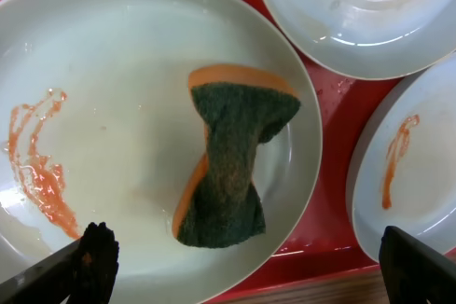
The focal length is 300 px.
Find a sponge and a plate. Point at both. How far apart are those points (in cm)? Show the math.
Sponge: pixel (244, 99), depth: about 13.4 cm
Plate: pixel (446, 142), depth: about 24.2 cm
Offset across the image: about 16.2 cm
Depth offset = 24.2 - 13.4 = 10.8 cm
Straight-line distance = sqrt(offset across the image^2 + depth offset^2) = sqrt(16.2^2 + 10.8^2) = 19.5 cm
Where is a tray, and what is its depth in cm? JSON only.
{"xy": [319, 255], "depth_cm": 24.0}
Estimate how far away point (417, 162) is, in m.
0.239
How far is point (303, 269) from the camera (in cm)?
23.1
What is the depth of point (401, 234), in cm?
8.5
